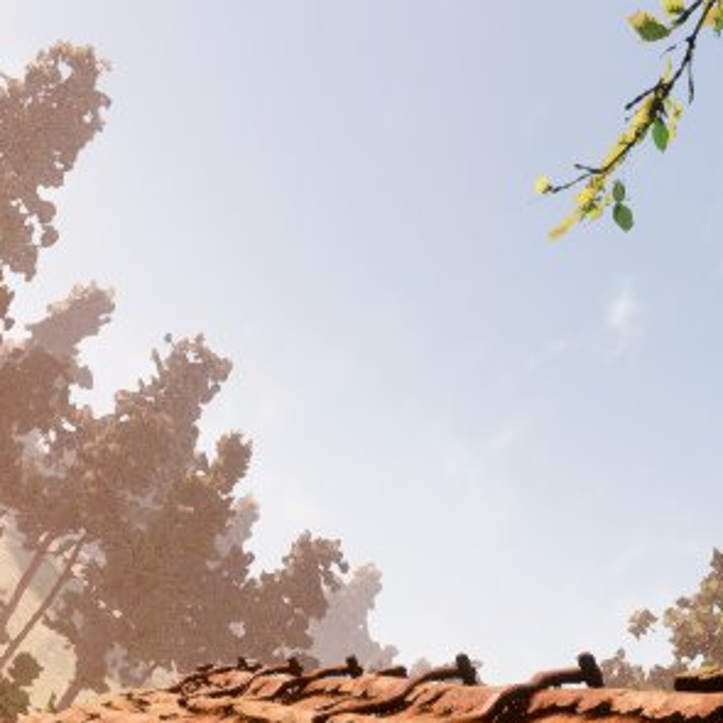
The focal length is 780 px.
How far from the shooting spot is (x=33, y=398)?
66.0 metres

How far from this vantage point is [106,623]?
64807 millimetres

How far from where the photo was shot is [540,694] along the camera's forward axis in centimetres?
677

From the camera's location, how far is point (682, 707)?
5.67m

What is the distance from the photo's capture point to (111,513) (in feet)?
225

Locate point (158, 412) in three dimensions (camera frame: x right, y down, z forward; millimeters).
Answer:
(-20328, 5199, 75874)

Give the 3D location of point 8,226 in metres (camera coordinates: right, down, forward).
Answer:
(-31.12, -11.67, 67.74)

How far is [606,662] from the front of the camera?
72.9 metres

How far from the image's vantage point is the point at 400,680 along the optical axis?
28.2ft

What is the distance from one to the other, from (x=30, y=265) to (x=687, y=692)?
8080cm

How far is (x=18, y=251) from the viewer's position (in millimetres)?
76079

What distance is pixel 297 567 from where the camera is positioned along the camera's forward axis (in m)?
71.1

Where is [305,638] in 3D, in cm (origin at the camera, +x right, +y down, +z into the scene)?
(-508, 2497, 6757)
